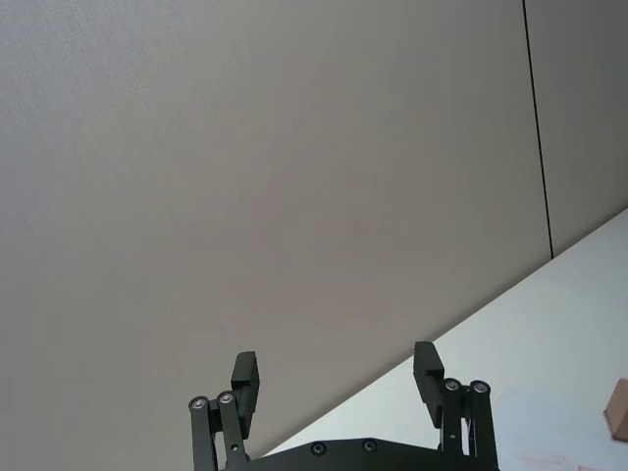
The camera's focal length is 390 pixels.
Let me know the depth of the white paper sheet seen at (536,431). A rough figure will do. 308 mm.
